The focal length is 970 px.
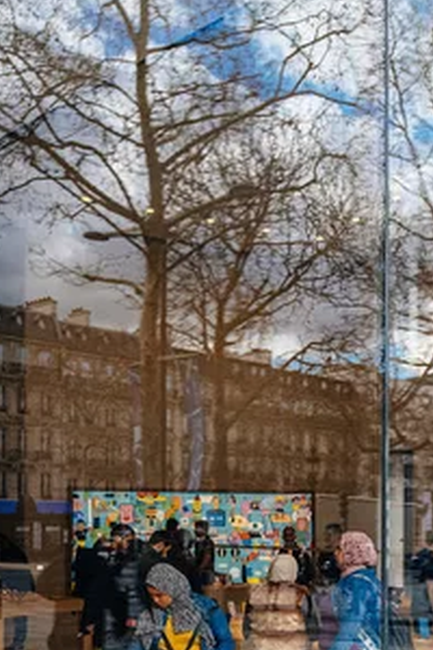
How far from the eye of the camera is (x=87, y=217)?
936cm

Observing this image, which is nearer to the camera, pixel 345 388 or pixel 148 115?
pixel 345 388

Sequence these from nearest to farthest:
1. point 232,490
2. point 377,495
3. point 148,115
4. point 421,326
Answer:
1. point 377,495
2. point 421,326
3. point 232,490
4. point 148,115

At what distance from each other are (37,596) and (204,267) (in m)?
5.22

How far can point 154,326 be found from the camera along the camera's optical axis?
9.75 m

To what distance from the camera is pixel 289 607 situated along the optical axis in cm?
316

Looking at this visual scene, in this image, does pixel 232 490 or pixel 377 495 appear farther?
pixel 232 490

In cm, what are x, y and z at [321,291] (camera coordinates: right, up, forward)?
(66, 21, 610)

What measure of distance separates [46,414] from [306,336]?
3352 millimetres

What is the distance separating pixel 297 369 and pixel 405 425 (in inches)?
123

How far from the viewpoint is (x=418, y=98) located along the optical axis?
3568 millimetres

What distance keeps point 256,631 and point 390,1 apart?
2.31 meters

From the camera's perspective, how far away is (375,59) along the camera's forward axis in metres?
4.18

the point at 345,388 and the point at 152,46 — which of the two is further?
the point at 152,46

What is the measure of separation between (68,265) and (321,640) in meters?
7.28

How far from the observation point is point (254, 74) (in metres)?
6.36

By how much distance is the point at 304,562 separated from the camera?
3119 mm

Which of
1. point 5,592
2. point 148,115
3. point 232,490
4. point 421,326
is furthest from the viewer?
point 148,115

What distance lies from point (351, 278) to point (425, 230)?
1.52 meters

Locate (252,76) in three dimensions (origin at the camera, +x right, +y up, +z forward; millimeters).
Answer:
(235, 1575, 6393)

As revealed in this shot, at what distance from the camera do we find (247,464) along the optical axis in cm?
620

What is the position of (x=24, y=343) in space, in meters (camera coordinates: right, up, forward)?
(-1.61, -0.17, 8.36)

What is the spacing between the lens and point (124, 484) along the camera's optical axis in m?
8.48
